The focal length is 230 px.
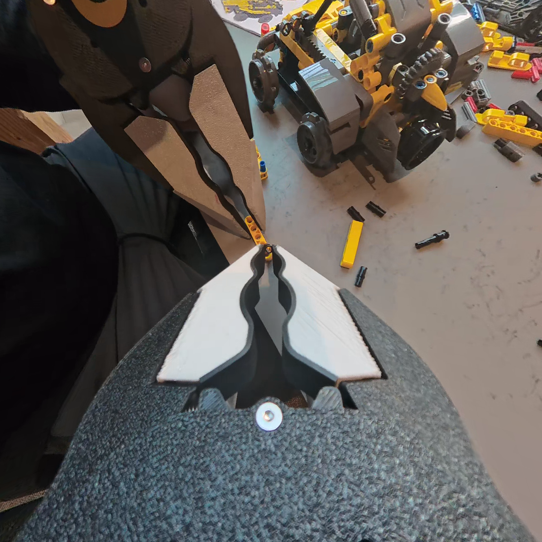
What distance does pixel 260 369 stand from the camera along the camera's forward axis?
0.166m

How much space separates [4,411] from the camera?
0.198 metres

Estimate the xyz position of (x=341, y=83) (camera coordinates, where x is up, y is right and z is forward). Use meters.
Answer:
(0.122, 0.046, 0.148)

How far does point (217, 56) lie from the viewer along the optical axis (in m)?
0.122

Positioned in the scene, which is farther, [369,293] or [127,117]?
[369,293]

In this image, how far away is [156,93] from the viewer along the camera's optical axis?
13.7 centimetres

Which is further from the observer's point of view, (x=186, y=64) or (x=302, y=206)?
(x=302, y=206)

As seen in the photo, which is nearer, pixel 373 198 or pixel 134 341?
pixel 373 198

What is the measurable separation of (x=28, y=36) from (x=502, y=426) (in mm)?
467

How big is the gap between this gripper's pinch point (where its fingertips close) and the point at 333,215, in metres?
0.072

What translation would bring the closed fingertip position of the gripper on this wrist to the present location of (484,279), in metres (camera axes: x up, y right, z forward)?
(-0.021, 0.161, 0.018)

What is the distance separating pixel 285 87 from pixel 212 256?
12.81 inches

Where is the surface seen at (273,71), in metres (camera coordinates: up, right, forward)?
(0.165, 0.002, 0.188)

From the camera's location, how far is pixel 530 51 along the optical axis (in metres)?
0.220

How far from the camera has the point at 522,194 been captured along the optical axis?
187 mm

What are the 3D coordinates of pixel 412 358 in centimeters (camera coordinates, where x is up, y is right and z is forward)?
(-2.7, 4.3, 7.0)

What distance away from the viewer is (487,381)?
0.154 meters

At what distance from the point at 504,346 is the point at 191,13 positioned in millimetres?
274

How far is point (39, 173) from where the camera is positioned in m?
0.236

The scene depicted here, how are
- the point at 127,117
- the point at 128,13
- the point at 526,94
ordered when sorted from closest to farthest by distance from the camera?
the point at 128,13, the point at 127,117, the point at 526,94

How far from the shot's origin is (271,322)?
0.170 m

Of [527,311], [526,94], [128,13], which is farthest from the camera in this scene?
[526,94]

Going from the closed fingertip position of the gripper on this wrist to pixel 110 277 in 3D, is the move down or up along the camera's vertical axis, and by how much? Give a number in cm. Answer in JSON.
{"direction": "down", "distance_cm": 2.1}

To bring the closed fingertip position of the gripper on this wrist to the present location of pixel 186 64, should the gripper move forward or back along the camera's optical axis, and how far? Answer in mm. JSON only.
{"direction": "back", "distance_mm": 31}

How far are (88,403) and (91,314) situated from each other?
0.292ft

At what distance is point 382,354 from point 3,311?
0.259 m
